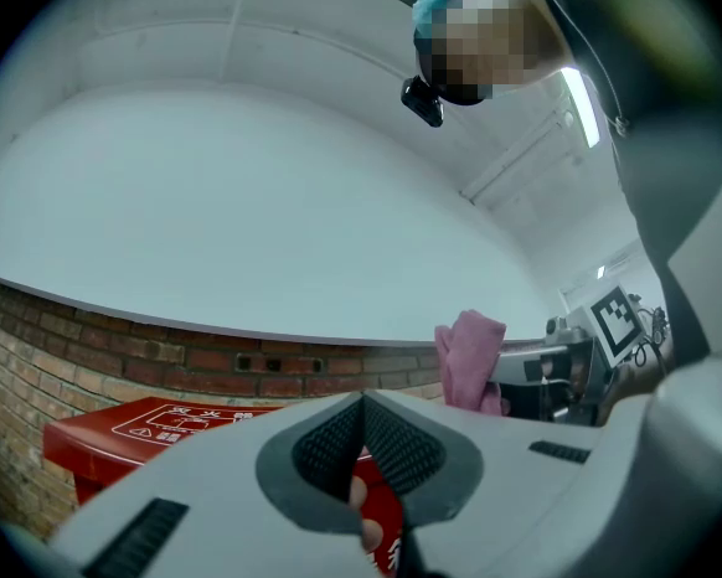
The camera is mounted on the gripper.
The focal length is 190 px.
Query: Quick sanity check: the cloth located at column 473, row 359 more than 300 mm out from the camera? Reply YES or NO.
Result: NO
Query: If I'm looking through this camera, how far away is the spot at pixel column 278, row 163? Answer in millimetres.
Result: 517 mm
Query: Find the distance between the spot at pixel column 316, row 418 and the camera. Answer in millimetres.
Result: 75 mm
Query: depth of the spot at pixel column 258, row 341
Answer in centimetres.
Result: 43.6 cm
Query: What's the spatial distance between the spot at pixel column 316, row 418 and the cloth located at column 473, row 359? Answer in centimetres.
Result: 15.8 cm
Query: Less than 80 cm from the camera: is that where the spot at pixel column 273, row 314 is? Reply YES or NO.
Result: YES
